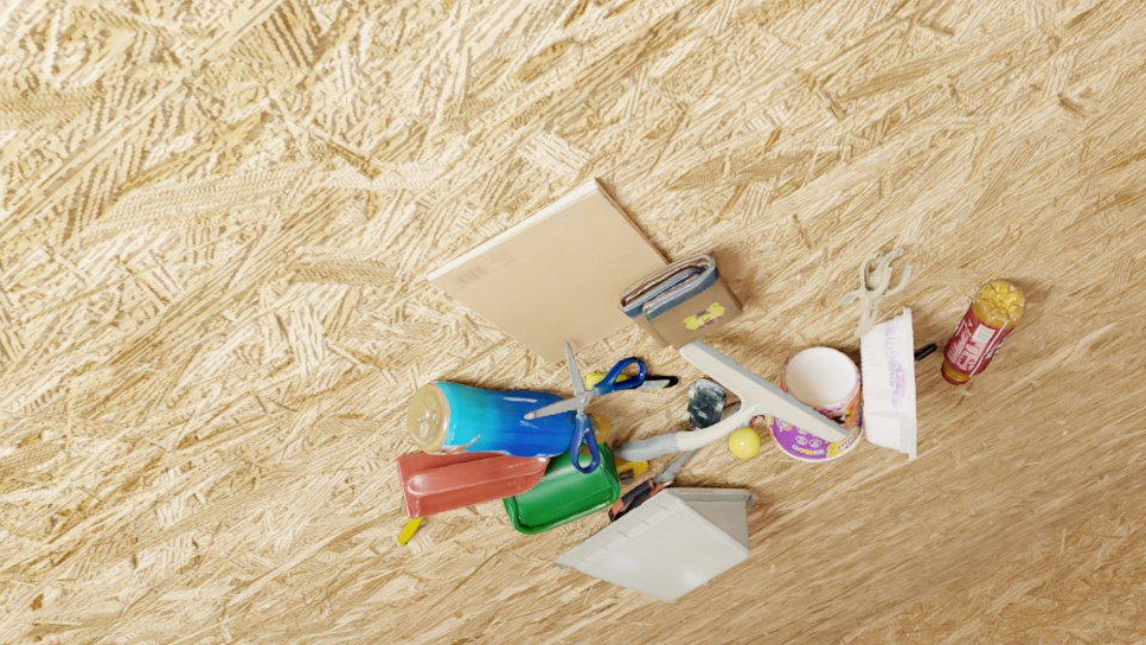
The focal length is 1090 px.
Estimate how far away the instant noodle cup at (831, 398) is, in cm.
122.4
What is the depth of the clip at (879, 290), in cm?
109.0
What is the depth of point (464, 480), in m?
1.04
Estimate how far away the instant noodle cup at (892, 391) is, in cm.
124.9
